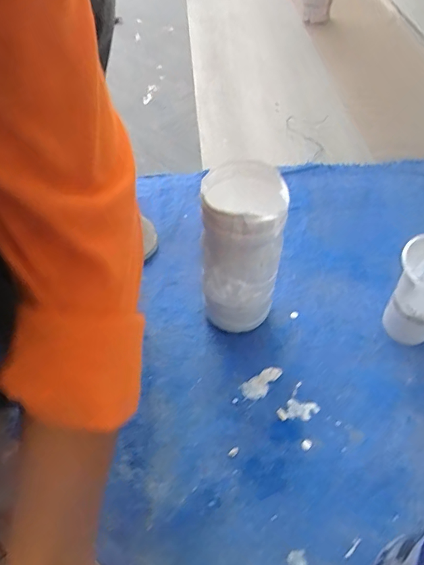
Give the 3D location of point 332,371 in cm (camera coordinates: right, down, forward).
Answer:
(14.1, 10.4, 49.2)

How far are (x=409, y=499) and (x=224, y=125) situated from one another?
674 millimetres

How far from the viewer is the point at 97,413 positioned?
242 millimetres

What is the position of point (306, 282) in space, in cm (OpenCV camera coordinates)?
(12.6, 0.0, 56.2)

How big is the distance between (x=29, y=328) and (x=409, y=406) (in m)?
0.407

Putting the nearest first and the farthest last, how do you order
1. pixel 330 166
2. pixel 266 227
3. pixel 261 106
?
pixel 266 227 < pixel 330 166 < pixel 261 106

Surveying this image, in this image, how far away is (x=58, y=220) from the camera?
0.710ft

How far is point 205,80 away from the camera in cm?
91.6

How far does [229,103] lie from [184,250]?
1.357 feet

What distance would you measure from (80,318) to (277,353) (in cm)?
31.2

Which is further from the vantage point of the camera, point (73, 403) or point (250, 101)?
point (250, 101)

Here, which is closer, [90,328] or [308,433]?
[90,328]

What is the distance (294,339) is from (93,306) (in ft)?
1.090

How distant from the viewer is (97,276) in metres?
0.227

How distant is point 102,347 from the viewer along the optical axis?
0.775 ft

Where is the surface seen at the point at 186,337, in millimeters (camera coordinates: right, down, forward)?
(-31, 66, 508)

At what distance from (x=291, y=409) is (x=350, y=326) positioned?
0.459ft

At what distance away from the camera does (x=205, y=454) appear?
426mm

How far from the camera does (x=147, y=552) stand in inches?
14.76

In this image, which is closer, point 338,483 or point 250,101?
point 338,483

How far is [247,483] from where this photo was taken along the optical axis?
1.357ft

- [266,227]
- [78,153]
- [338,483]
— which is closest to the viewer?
[78,153]

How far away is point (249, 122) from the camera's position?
32.26 inches
